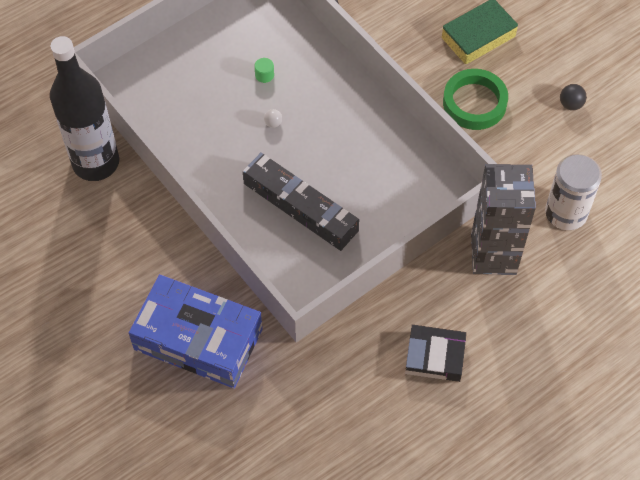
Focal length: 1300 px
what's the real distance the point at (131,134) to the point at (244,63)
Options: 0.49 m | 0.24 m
0.24 m
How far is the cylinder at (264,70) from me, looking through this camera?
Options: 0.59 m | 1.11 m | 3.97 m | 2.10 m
2.10 m
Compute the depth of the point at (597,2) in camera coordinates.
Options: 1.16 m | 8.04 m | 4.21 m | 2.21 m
2.21 m
